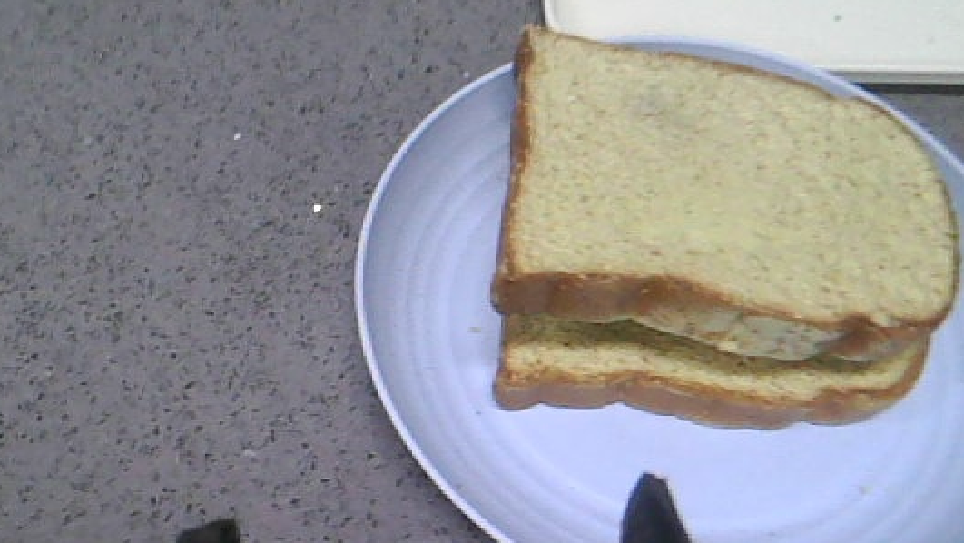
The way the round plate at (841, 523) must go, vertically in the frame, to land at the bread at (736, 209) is up.
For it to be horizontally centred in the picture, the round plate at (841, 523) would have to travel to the left.
